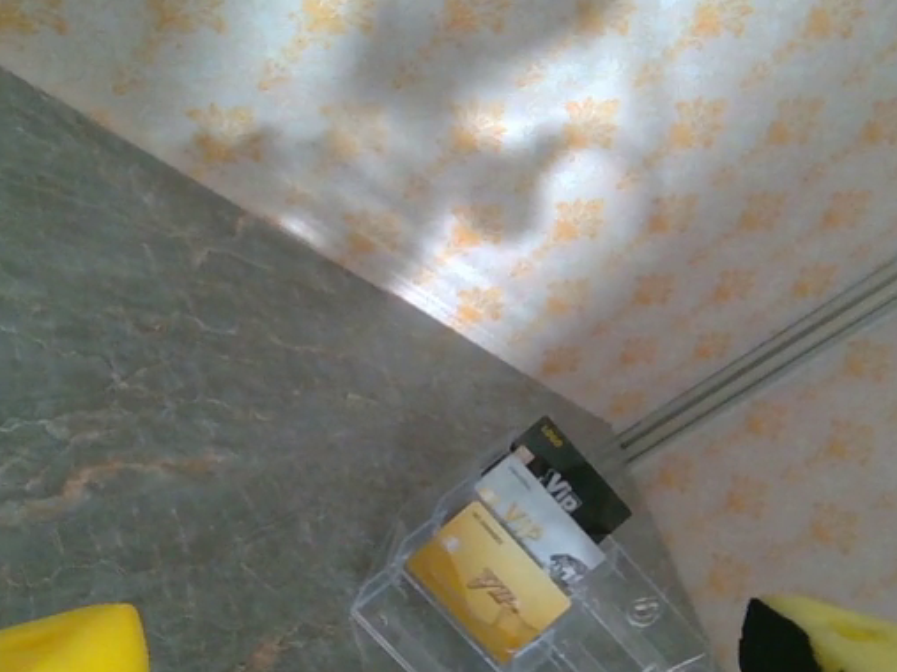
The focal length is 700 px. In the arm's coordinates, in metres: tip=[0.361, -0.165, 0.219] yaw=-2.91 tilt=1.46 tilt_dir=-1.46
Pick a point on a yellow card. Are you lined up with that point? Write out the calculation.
Yellow card: pixel (489, 591)
Spot straight below the gripper: below the picture
Gap right in the picture ~ 0.195 m
Gap up in the picture ~ 0.195 m
Picture right, in the arm's axes = (cos(yaw), sin(yaw)) = (cos(-2.91), sin(-2.91)) = (-0.973, -0.230)
Picture up, in the arm's axes = (-sin(yaw), cos(yaw)) = (0.230, -0.973)
Move = gap right * picture right + gap up * picture up = 0.195 * (-0.973, -0.230) + 0.195 * (0.230, -0.973) = (-0.145, -0.235) m
Goal = tip + move = (0.361, -0.165) + (-0.145, -0.235) = (0.216, -0.400) m
Distance to move = sqrt((-0.145)**2 + (-0.235)**2) = 0.276 m
Lined up (within 0.02 m)? 0.276 >= 0.02, so no
